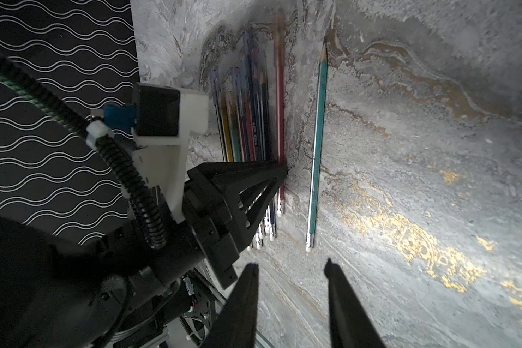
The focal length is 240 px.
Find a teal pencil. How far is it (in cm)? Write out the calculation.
Location: (323, 52)
Edge pixels: (309, 251), (325, 41)
Size in the image = sqrt((325 - 309)^2 + (251 - 41)^2) = 211 px
Real size ≈ 18.7 cm
Distance from the camera = focal length * real size / size in the image = 240 * 18.7 / 211 = 21.3 cm
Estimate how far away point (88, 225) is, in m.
0.612
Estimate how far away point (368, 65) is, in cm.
17.5
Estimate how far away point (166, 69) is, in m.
0.476
